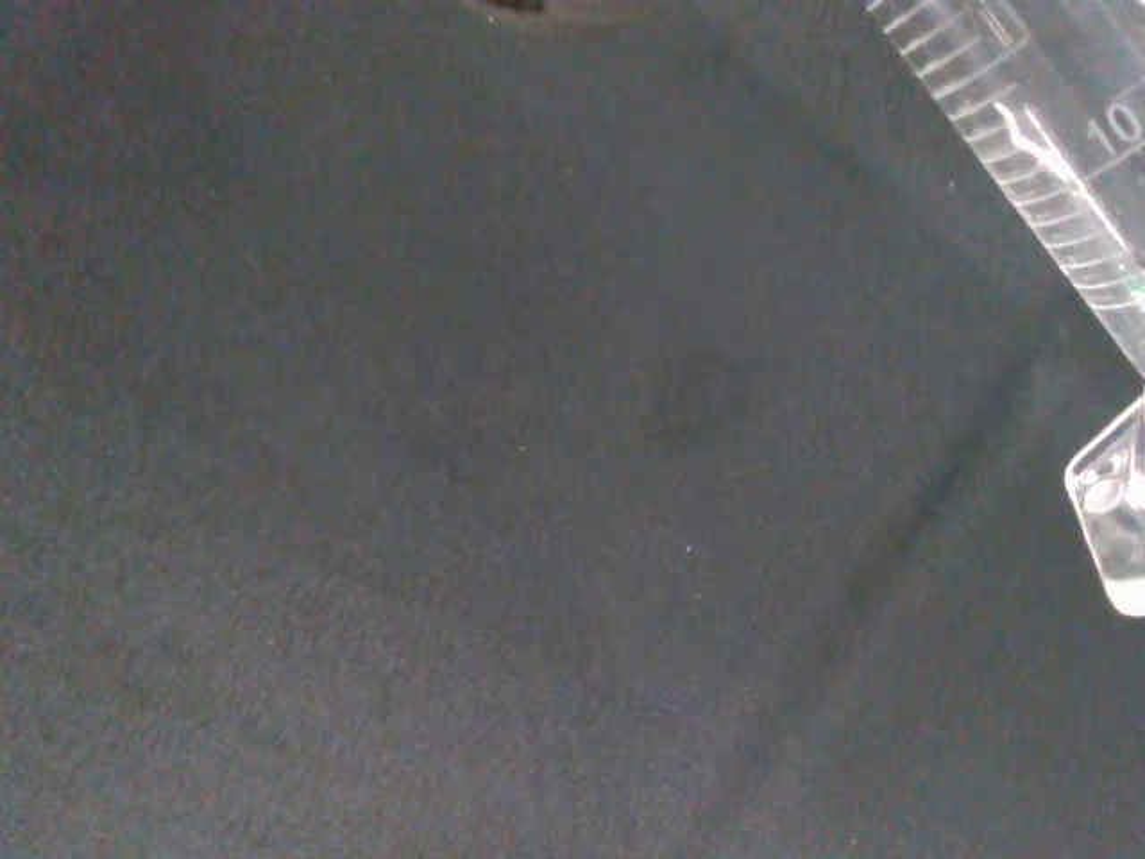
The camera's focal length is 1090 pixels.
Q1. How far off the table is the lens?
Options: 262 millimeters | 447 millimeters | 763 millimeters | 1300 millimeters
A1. 262 millimeters

